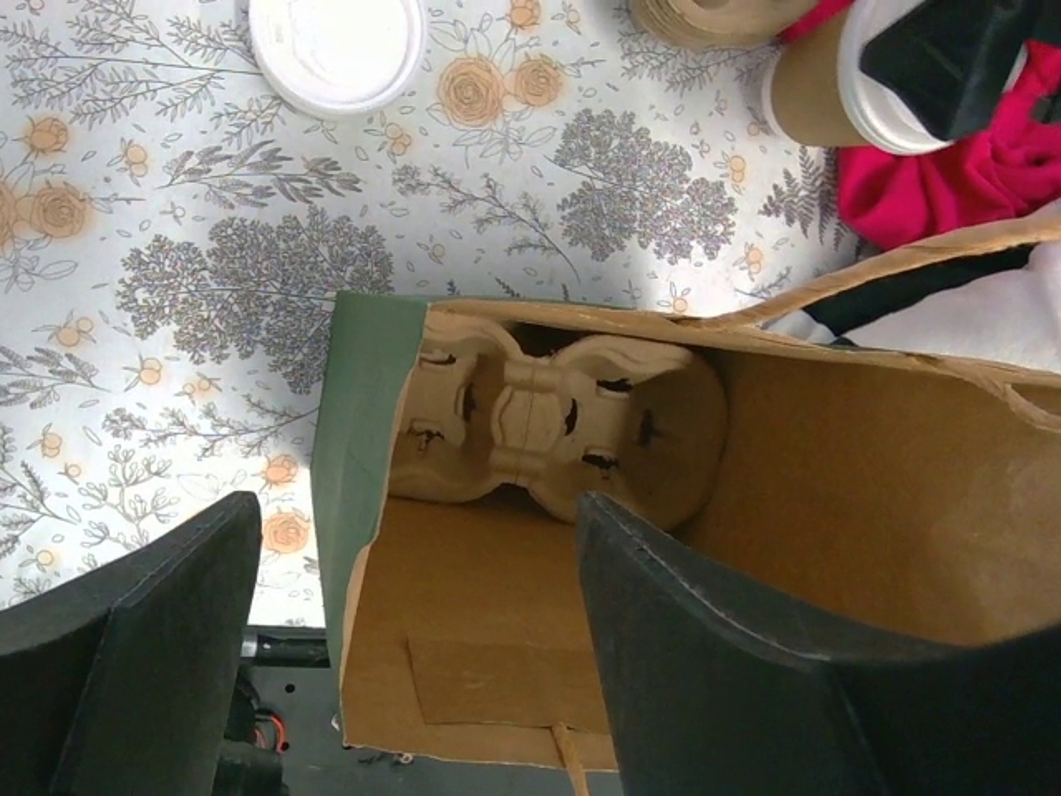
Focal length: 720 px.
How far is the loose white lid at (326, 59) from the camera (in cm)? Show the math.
Physical size ≈ 8.5 cm
Endpoints: (256, 59), (418, 59)
Size in pixels = 418 - 256 = 162 px
Depth = focal length × physical size / size in pixels = 720 × 8.5 / 162 = 37.8 cm
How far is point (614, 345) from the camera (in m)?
0.40
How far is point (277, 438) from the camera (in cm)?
42.6
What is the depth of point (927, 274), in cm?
44.7
